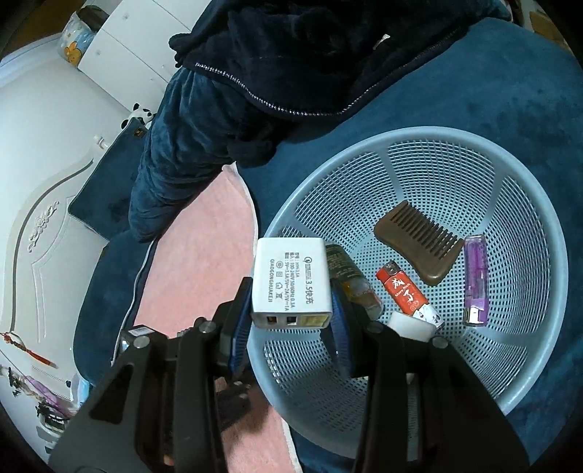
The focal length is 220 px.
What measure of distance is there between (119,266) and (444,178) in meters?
0.892

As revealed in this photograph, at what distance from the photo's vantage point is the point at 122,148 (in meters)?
0.831

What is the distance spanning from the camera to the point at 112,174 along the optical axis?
783mm

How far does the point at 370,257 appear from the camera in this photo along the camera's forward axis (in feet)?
0.726

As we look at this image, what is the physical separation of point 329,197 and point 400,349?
0.616ft

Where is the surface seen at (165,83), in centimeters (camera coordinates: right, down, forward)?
(-88.4, -108.1, 117.5)

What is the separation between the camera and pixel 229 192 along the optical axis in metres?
0.512

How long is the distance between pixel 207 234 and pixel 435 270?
1.439 ft

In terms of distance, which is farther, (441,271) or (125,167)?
(125,167)

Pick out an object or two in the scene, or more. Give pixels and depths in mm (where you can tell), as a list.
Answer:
- white USB charger block (291, 284): 108 mm
- pale blue plastic mesh basket (510, 189)

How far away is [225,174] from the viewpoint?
1.896 feet

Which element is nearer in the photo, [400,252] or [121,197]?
[400,252]

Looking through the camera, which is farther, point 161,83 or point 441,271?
point 161,83

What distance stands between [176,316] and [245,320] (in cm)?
38.4

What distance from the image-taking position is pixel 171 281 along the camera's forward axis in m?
0.474

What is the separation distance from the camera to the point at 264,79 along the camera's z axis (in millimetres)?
345

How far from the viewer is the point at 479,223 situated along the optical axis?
0.150m

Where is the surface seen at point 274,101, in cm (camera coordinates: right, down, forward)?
(-2.6, -24.4, 36.5)
